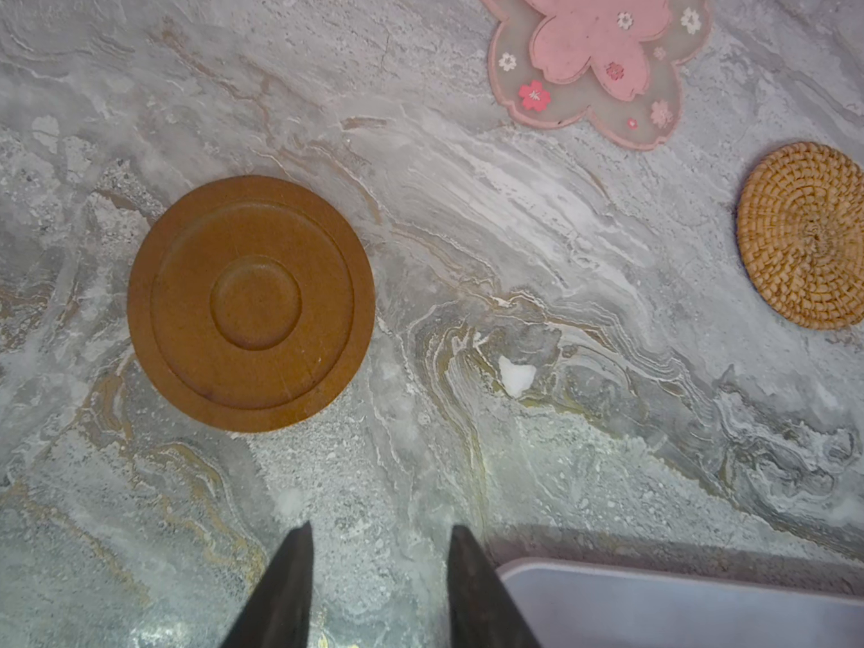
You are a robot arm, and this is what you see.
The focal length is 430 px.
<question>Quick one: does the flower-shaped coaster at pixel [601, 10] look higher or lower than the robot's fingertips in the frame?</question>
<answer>higher</answer>
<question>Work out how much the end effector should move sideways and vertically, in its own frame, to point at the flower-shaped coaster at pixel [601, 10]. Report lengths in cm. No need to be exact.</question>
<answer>13 centimetres to the right / 12 centimetres up</answer>
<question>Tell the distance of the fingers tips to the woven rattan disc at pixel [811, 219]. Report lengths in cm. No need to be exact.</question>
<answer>32 centimetres</answer>
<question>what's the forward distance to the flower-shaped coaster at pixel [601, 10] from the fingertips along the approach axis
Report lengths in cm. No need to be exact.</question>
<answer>24 centimetres</answer>
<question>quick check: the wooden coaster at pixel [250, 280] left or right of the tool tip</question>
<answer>left</answer>
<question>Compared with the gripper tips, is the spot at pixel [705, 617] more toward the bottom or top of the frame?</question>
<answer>bottom</answer>
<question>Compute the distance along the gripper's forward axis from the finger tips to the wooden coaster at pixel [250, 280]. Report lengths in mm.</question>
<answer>123 millimetres</answer>
